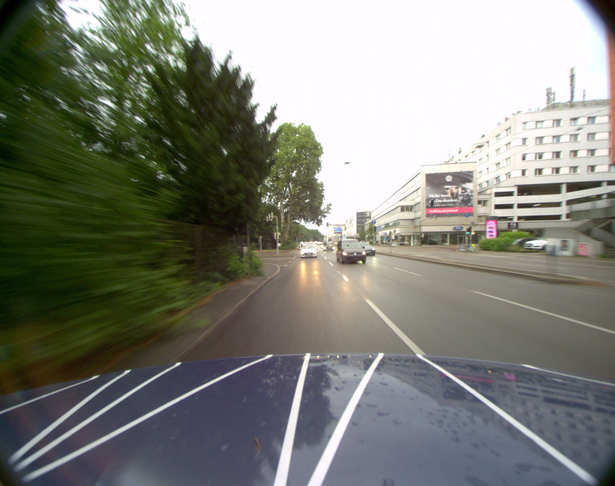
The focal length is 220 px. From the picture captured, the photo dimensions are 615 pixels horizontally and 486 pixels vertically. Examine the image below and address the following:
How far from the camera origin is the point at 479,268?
10752 mm

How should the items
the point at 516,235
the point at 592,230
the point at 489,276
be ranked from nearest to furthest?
the point at 489,276 < the point at 592,230 < the point at 516,235

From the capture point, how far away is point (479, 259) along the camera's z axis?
16586 mm

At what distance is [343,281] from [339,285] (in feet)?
2.71

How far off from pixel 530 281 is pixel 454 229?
4852 cm

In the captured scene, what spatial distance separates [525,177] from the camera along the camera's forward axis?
46.2 metres

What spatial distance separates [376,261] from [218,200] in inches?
533

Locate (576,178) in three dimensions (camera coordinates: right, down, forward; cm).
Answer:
(5575, -1388, 4490)

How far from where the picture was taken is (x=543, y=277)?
309 inches

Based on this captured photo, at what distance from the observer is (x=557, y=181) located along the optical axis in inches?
1787

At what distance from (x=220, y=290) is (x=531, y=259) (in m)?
22.8

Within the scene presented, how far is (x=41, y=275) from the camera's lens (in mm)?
2047

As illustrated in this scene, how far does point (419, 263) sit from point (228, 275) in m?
12.4

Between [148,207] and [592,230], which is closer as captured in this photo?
[148,207]

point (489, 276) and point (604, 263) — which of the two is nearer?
point (489, 276)

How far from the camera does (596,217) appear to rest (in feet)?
51.4

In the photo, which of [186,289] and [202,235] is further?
[202,235]

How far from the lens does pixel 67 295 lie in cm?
251

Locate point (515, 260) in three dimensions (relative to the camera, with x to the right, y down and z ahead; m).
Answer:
(15.92, 1.13, 16.59)

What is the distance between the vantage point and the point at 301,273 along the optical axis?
12.0 metres

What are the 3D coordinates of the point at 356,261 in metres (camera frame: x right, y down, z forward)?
(3.88, 1.30, 17.62)

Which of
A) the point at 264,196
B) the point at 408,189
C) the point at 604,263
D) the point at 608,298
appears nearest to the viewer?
the point at 608,298

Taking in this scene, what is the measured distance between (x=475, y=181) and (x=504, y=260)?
42.3 m
